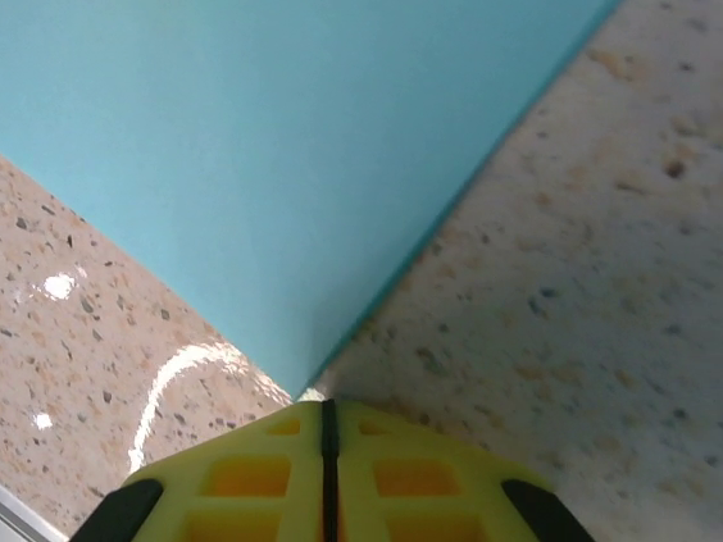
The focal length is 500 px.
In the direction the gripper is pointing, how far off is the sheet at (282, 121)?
1.0 cm from the fingertips.
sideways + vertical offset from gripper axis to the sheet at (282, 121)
Move 0.8 cm left and 5.4 cm up.
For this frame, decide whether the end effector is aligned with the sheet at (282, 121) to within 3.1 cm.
no
